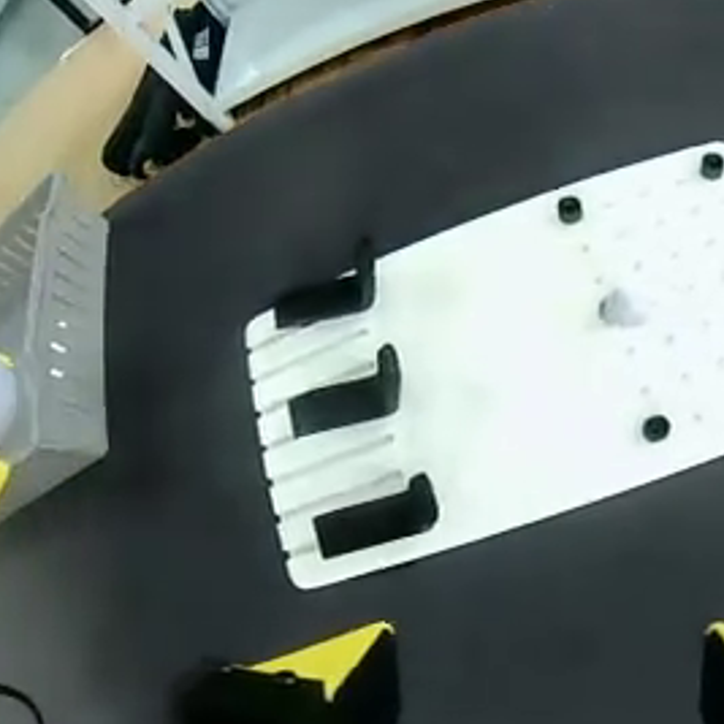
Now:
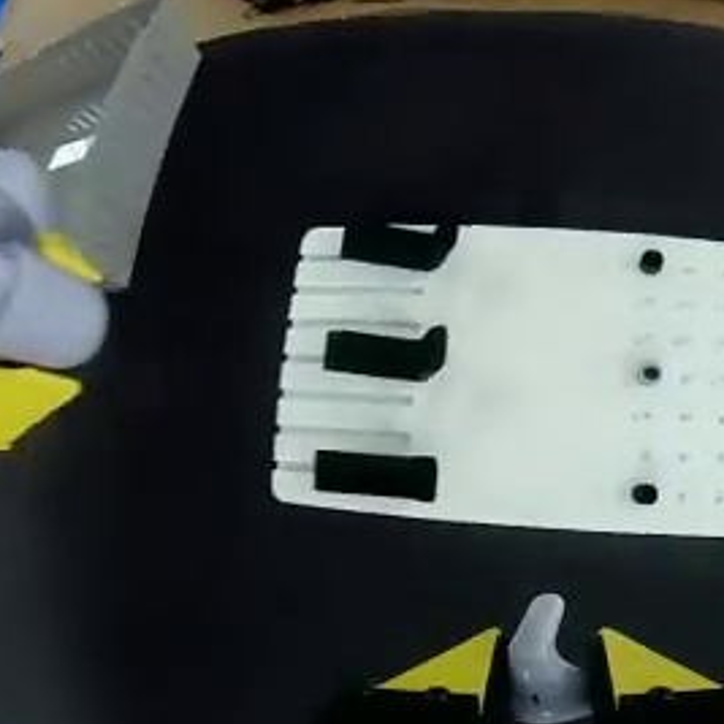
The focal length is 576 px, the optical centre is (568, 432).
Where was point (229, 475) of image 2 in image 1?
[246, 582]
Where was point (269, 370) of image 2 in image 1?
[252, 465]
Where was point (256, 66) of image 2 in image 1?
[157, 207]
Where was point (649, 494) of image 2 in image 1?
[661, 427]
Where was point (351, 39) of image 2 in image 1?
[232, 146]
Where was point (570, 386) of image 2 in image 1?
[539, 355]
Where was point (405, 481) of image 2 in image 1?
[409, 515]
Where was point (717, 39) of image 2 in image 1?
[558, 3]
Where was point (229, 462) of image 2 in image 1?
[242, 569]
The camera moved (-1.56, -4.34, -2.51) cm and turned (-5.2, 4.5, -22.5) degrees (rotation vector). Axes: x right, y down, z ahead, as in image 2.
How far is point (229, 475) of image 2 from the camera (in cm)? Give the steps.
Same point in image 1: (246, 582)
Lens distortion: too large to triangulate
Depth by eye: about 29.1 cm
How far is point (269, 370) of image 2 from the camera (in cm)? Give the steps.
Same point in image 1: (252, 465)
Lens distortion: too large to triangulate
Depth by eye: about 29.7 cm
